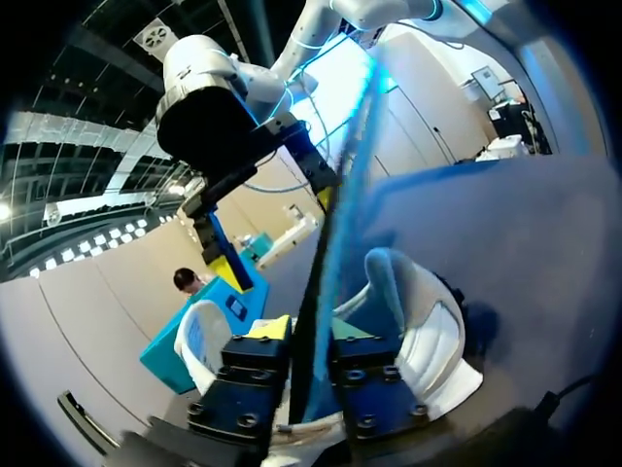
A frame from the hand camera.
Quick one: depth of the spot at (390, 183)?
73.4 centimetres
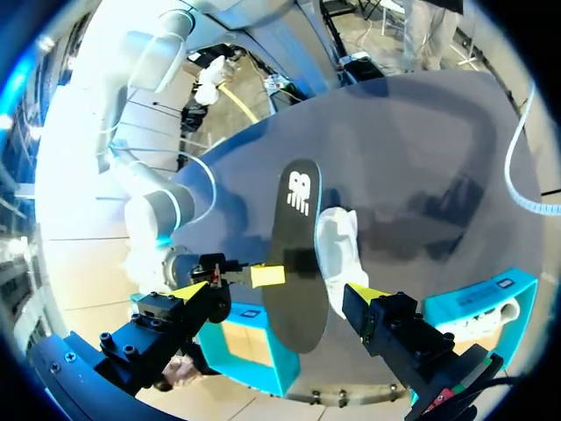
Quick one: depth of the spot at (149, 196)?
31.3 centimetres
